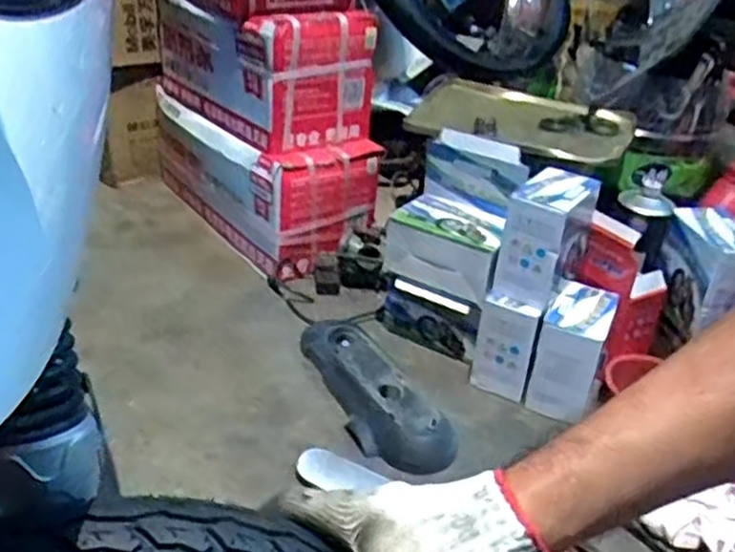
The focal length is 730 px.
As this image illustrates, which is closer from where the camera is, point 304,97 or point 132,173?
point 304,97

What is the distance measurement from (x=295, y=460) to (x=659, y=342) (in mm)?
563

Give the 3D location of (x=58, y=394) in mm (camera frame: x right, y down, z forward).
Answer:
(-148, 57, 353)

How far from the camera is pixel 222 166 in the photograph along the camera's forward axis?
4.288 feet

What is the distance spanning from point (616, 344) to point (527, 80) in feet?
2.356

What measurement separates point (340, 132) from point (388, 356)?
1.400 feet

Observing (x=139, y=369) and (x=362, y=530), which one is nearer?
(x=362, y=530)

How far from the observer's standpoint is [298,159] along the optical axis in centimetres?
117.2

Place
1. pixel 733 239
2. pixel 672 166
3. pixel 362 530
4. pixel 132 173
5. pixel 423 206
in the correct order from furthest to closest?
1. pixel 132 173
2. pixel 672 166
3. pixel 423 206
4. pixel 733 239
5. pixel 362 530

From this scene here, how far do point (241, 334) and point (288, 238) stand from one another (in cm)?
18.4

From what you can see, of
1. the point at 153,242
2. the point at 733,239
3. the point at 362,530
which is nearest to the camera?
the point at 362,530

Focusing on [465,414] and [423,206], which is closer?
[465,414]

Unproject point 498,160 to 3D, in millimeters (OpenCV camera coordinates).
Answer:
(184, -161, 1029)

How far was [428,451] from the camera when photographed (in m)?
0.896

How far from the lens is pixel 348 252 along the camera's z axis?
125.5cm

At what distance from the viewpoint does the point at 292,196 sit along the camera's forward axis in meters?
1.181

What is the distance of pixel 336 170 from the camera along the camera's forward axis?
1213mm

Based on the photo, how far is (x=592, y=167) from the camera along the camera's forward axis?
1020mm

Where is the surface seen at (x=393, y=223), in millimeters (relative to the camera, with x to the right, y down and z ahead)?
(38, -75, 1056)

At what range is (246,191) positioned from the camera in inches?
49.25

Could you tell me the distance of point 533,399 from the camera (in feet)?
3.262

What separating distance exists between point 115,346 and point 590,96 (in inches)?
37.67

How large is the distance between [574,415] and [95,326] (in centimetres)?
70.2
